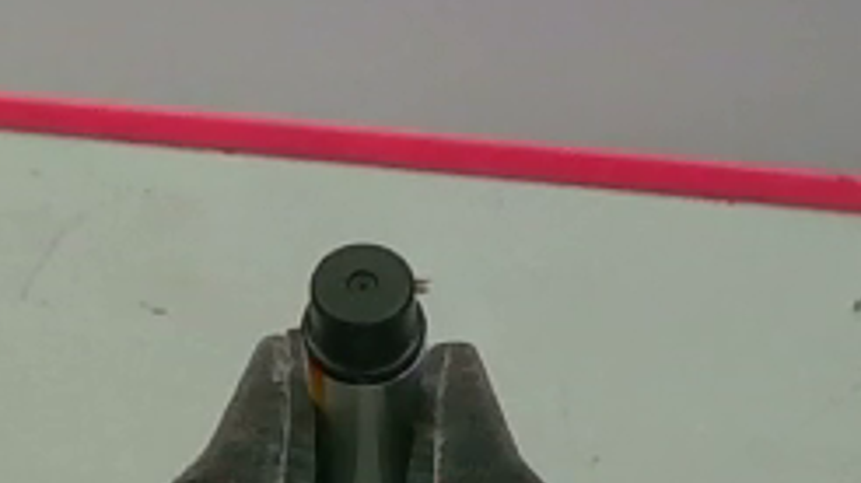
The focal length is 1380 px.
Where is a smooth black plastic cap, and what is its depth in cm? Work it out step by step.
Pixel: (358, 327)
Endpoints: (364, 246), (364, 383)
Span in the image = 383 - 246 = 137 px
Physical span: about 1.2 cm
Depth = focal length * physical span / span in the image = 1380 * 1.2 / 137 = 12.1 cm
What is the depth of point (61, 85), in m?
0.647
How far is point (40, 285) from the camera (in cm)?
22.3
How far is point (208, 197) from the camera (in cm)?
22.3
